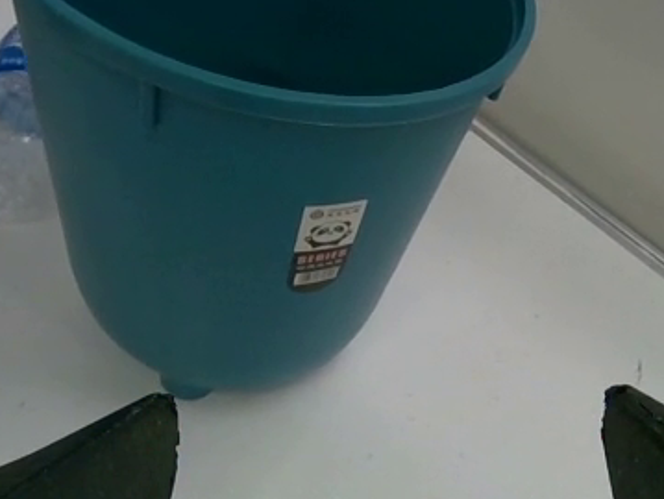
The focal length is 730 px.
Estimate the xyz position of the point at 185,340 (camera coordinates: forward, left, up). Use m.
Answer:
(0.424, 0.082, -0.053)

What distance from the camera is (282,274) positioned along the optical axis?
0.365 m

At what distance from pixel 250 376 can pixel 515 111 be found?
1.493 feet

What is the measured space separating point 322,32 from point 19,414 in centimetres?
30.6

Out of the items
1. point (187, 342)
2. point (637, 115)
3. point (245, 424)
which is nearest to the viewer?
point (187, 342)

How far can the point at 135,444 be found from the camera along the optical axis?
12.9cm

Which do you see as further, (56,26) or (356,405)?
(356,405)

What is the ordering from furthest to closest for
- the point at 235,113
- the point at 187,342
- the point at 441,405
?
the point at 441,405, the point at 187,342, the point at 235,113

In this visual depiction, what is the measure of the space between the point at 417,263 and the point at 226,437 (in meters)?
0.219

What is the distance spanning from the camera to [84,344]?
496 millimetres

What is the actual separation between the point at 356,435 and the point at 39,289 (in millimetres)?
236

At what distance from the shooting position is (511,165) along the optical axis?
0.713 m

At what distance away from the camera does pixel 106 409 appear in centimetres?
47.0

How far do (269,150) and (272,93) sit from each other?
2.9 cm

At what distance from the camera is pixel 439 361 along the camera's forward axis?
542 millimetres

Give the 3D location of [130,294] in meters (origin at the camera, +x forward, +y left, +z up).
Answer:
(0.408, 0.108, -0.025)

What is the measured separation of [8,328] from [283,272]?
23.0 centimetres

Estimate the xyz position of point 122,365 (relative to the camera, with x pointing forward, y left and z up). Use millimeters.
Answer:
(493, 136, -77)

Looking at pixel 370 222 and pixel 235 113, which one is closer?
pixel 235 113

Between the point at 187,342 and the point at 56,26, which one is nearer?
the point at 56,26

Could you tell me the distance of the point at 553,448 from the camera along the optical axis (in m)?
0.509

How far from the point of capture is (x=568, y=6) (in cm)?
67.1

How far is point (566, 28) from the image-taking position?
683 mm
